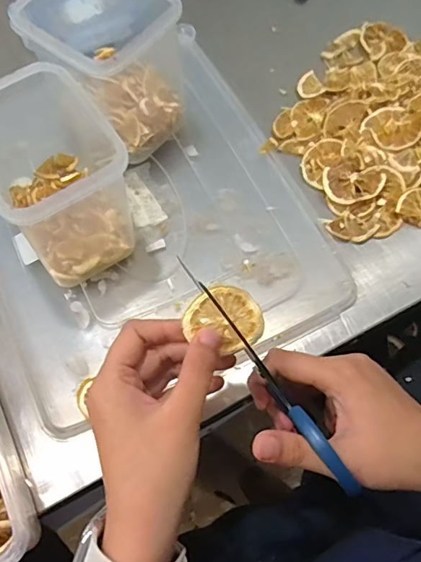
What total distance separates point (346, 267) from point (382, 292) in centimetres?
3.5

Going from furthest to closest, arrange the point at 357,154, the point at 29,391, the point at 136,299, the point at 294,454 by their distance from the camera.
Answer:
1. the point at 357,154
2. the point at 136,299
3. the point at 29,391
4. the point at 294,454

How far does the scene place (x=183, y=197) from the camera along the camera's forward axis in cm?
45.7

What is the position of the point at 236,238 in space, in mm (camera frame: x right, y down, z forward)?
(22, -37, 438)

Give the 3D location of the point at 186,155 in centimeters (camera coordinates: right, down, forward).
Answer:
(-2.4, -11.7, 47.4)

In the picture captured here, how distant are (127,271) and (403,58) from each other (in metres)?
0.35

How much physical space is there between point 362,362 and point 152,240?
0.698ft

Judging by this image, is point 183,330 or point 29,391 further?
point 29,391

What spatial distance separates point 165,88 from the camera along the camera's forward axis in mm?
470

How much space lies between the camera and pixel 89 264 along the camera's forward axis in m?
0.40

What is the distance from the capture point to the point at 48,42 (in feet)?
1.25

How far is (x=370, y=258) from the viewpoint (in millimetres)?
429

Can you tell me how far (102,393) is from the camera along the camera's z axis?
272 millimetres

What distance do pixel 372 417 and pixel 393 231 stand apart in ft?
0.66

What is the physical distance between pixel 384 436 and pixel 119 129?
0.33 metres

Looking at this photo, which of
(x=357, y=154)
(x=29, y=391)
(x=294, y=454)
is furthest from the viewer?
(x=357, y=154)

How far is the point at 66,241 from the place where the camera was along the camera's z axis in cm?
39.8

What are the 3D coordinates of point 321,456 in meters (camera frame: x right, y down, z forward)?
(0.064, 0.102, 0.279)

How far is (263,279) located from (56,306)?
179mm

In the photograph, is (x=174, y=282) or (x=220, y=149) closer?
(x=174, y=282)

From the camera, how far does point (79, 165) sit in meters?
0.44

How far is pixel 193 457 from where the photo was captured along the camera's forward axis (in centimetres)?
26.3

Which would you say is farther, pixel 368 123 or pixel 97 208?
pixel 368 123
